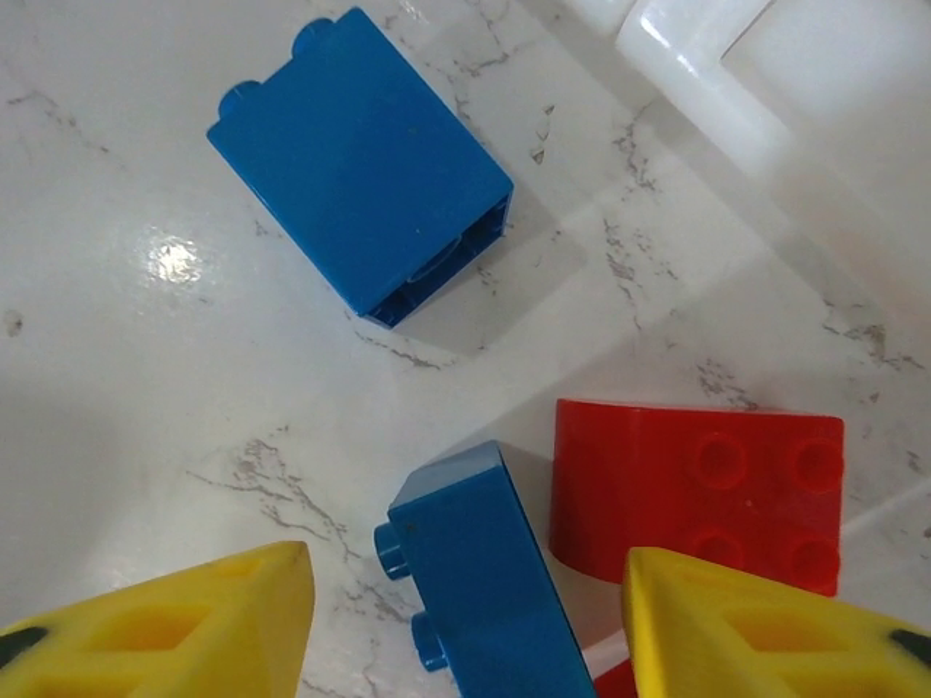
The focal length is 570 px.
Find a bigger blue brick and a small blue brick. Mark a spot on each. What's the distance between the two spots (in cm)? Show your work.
Bigger blue brick: at (364, 182), depth: about 8.8 cm
Small blue brick: at (489, 575), depth: about 8.6 cm
Offset in the image plane: about 6.3 cm
Depth offset = 8.8 - 8.6 = 0.2 cm
Distance = sqrt(offset in the image plane^2 + depth offset^2) = sqrt(6.3^2 + 0.2^2) = 6.3 cm
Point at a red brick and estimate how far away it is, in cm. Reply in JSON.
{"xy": [698, 489], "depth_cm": 9.5}
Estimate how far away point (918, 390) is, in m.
0.117
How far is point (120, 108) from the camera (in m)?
0.121
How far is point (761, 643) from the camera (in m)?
0.072
